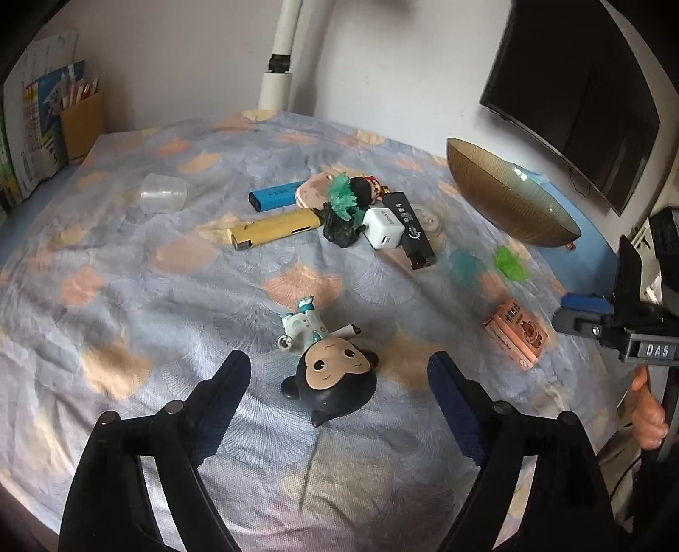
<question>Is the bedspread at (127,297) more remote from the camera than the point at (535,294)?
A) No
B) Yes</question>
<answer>A)</answer>
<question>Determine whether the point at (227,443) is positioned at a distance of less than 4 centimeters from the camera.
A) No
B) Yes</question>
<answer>A)</answer>
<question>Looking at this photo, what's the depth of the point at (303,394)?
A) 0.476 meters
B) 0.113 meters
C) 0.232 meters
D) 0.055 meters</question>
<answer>B)</answer>
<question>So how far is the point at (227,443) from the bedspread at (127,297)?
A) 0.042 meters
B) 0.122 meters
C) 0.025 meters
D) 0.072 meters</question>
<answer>B)</answer>
